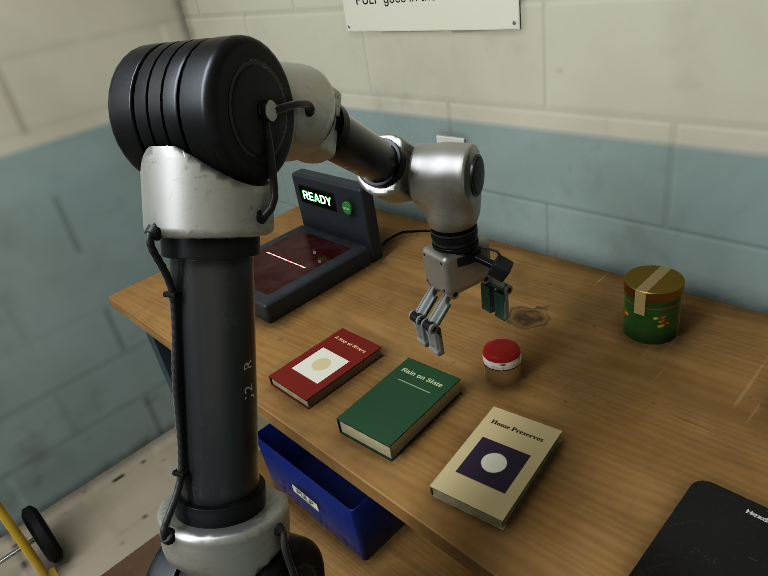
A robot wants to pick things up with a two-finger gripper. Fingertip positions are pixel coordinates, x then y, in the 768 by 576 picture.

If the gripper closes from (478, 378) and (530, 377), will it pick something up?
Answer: No

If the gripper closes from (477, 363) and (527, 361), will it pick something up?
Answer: Yes

